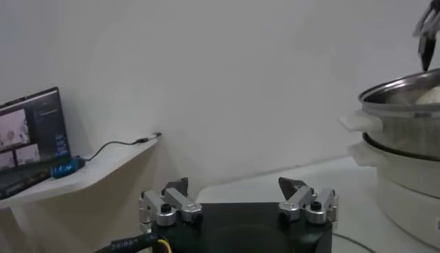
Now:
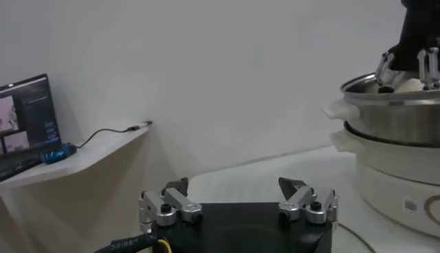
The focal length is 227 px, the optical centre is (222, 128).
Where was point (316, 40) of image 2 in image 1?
[328, 48]
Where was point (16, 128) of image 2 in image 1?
[27, 141]
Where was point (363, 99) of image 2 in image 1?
[384, 110]
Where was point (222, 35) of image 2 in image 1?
[231, 45]
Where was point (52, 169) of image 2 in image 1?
[62, 184]
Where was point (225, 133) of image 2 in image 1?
[235, 144]
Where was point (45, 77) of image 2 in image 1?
[56, 90]
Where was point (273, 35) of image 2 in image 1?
[284, 44]
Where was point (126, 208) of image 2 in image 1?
[134, 221]
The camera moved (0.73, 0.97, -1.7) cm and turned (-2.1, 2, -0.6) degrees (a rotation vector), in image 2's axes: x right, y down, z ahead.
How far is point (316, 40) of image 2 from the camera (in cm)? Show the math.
In image 1: (328, 48)
Lens distortion: small
Corrected for the turn = (328, 48) rotated by (2.1, -2, 0.6) degrees = (321, 41)
Shift in x = 321 - 316 = 5 px, too small to triangulate
Depth by eye ≈ 65.4 cm
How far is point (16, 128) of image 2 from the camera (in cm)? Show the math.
In image 1: (27, 141)
Lens distortion: small
Corrected for the turn = (27, 141) rotated by (2.1, -2, 0.6) degrees = (13, 131)
Shift in x = 13 - 16 = -3 px, too small to triangulate
Depth by eye ≈ 77.1 cm
